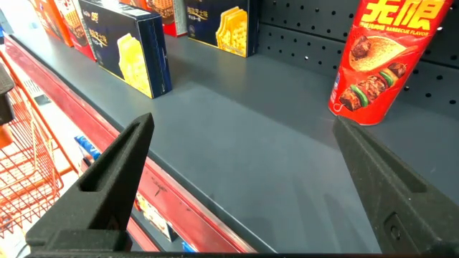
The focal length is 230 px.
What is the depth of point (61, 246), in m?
0.058
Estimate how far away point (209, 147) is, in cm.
27.7
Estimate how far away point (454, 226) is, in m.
0.066
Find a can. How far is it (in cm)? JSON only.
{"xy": [396, 25], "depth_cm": 23.8}
